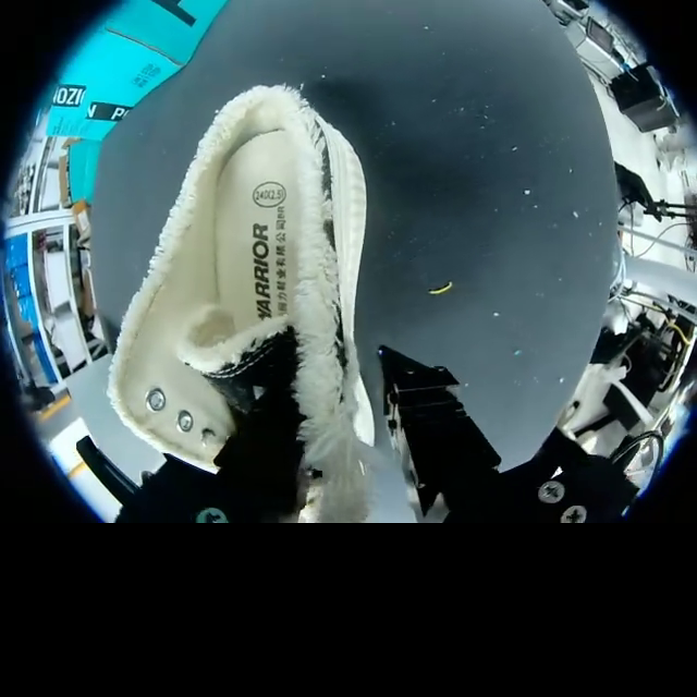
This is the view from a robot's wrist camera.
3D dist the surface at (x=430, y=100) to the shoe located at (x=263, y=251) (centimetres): 11.8
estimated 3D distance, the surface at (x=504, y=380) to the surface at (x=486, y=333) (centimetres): 4.5
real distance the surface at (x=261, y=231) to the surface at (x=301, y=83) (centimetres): 9.9
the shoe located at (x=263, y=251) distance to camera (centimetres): 9.7
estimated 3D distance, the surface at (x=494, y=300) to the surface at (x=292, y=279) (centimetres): 10.7
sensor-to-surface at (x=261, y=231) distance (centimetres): 9.5
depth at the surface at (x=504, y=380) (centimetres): 11.8
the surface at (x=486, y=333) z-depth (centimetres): 11.5
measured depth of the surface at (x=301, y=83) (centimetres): 10.6
